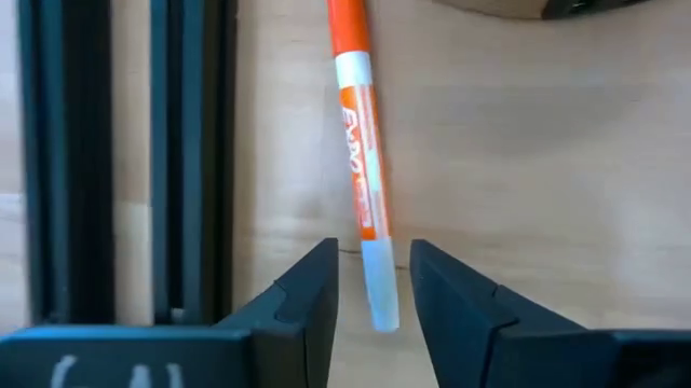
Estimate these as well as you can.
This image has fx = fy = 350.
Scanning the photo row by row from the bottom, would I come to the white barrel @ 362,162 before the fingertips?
no

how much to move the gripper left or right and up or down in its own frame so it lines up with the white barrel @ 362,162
left by 0.2 in, up by 1.1 in

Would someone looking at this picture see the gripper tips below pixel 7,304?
no

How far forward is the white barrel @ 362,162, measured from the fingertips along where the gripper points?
roughly 0.3 in

